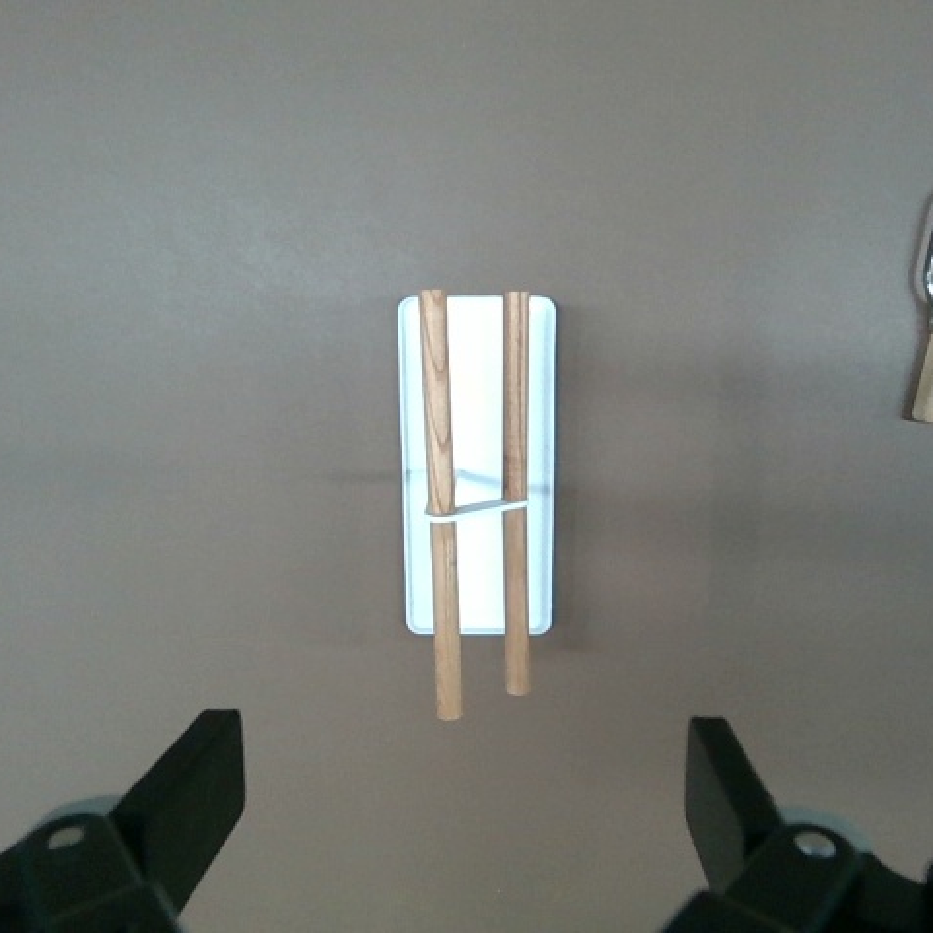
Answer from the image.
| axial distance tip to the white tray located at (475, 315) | 0.362 meters |
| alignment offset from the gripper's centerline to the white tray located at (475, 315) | left by 0.016 meters and up by 0.139 meters |
